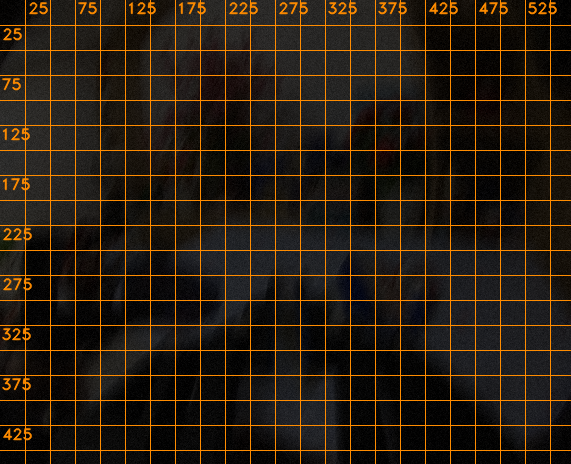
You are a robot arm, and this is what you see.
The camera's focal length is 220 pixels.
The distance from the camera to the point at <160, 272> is 18.3 cm.
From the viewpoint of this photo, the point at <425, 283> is 29.7 cm away.
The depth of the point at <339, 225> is 71.2 cm.
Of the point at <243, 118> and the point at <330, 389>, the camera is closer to the point at <330, 389>.
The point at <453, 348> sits 23.8 cm from the camera.
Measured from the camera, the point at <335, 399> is 22.5 cm away.
